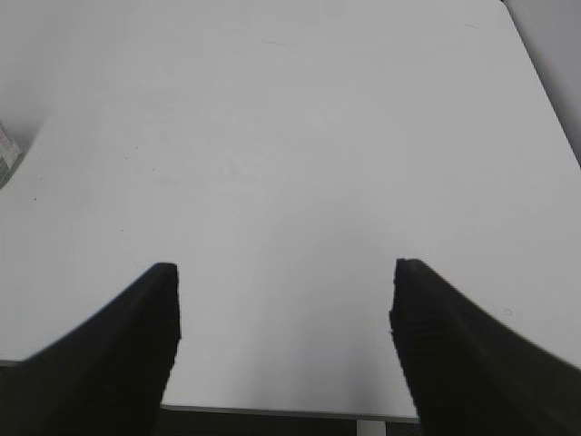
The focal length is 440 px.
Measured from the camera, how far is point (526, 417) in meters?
0.06

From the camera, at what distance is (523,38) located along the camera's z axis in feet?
2.14

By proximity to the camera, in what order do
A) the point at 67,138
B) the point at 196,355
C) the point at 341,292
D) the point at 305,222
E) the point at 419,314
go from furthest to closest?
the point at 67,138, the point at 305,222, the point at 341,292, the point at 196,355, the point at 419,314

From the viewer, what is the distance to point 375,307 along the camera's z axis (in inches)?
14.67

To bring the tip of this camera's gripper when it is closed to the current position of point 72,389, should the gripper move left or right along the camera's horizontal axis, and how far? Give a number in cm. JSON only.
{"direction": "left", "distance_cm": 3.2}

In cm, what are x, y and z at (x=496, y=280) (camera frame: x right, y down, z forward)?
(17.8, 6.9, 39.3)

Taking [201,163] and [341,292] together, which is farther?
[201,163]

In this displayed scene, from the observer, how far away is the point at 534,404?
61 mm

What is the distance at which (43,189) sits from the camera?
0.43 meters

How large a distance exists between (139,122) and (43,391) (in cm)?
46.1

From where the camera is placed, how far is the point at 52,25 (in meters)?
0.59

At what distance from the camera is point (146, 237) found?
404 millimetres

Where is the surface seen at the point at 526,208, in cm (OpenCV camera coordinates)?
(23.0, 0.7, 44.2)

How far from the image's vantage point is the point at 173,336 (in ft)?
0.37

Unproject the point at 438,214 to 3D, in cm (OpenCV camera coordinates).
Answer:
(14.1, 1.3, 43.3)

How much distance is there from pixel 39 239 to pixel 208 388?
8.06 inches

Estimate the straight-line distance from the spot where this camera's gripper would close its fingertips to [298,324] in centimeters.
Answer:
25.1

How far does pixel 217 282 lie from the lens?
380 mm

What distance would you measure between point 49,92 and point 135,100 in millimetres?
99

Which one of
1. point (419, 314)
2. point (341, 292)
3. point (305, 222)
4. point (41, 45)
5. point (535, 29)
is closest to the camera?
point (419, 314)

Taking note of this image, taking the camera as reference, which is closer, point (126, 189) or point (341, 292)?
point (341, 292)

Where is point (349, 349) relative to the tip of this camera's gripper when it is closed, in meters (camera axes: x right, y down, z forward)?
(0.045, 0.091, 0.230)

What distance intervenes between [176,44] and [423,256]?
408 mm

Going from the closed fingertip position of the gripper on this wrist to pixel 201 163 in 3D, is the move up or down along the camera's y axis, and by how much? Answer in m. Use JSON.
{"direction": "up", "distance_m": 0.065}

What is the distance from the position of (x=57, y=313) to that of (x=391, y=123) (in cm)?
38.0

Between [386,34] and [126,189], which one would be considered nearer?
[126,189]

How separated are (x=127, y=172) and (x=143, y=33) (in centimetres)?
24.1
